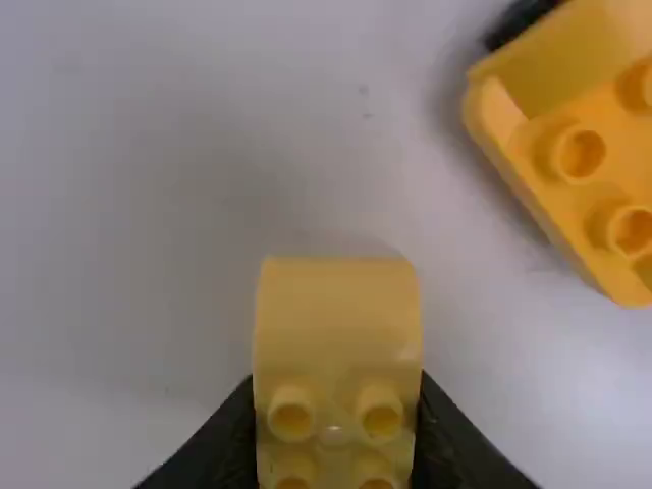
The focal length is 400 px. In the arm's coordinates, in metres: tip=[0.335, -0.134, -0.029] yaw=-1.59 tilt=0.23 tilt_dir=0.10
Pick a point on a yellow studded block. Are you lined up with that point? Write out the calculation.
Yellow studded block: at (336, 316)
Where the gripper would land: (336, 392)
Error right in the picture ≈ 0.000 m
Error up in the picture ≈ 0.027 m
Picture right, in the arm's axes = (cos(yaw), sin(yaw)) = (cos(-1.59), sin(-1.59)) = (-0.019, -1.000)
Picture up, in the arm's axes = (-sin(yaw), cos(yaw)) = (1.000, -0.019)
Move = error right × picture right + error up × picture up = 0.000 × (-0.019, -1.000) + 0.027 × (1.000, -0.019) = (0.027, -0.001) m
Goal = tip + move = (0.335, -0.134) + (0.027, -0.001) = (0.362, -0.135) m
Length of the move = √(0.027² + (-0.001)²) = 0.027 m
Lined up (within 0.02 m)? 0.027 ≥ 0.02, so no
